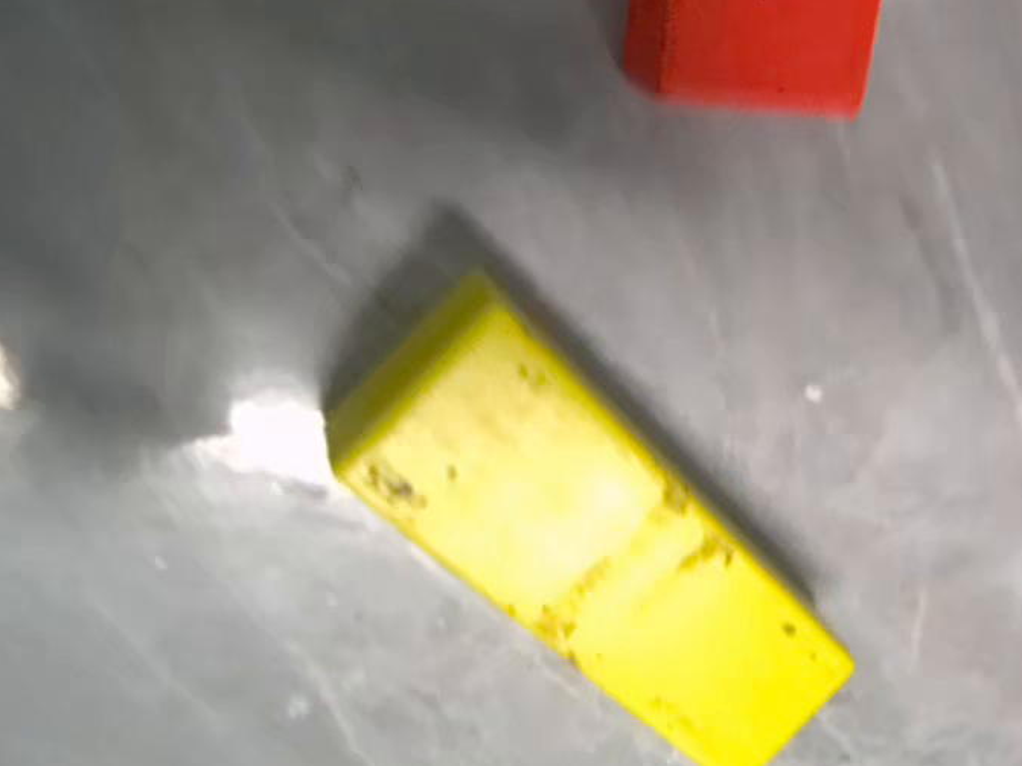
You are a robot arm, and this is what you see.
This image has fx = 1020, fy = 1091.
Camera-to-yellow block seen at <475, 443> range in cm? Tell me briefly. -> 13.0 centimeters or so.
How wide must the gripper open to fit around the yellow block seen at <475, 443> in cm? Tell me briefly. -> About 2.8 centimeters across.
